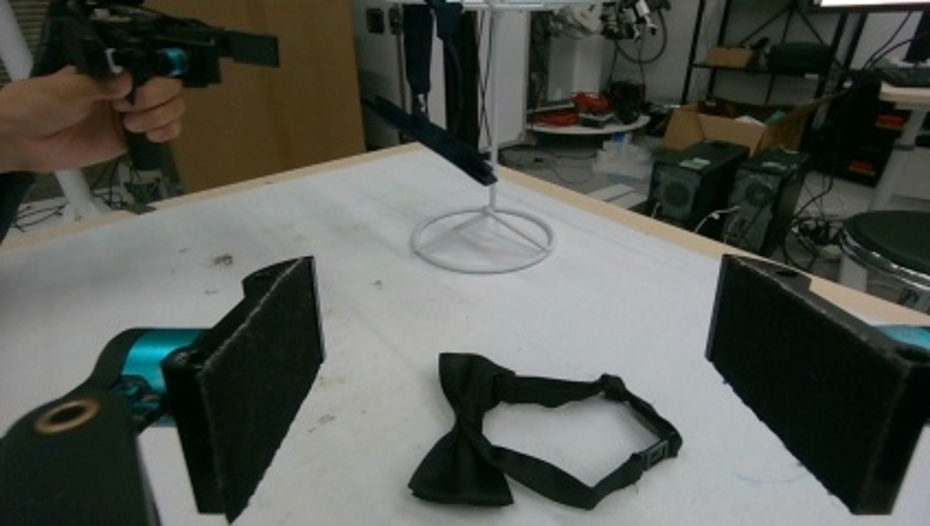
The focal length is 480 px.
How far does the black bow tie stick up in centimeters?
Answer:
Its top is 2.0 cm up.
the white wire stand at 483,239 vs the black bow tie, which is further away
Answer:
the white wire stand
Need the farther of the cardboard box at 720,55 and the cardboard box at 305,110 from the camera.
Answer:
I think the cardboard box at 720,55.
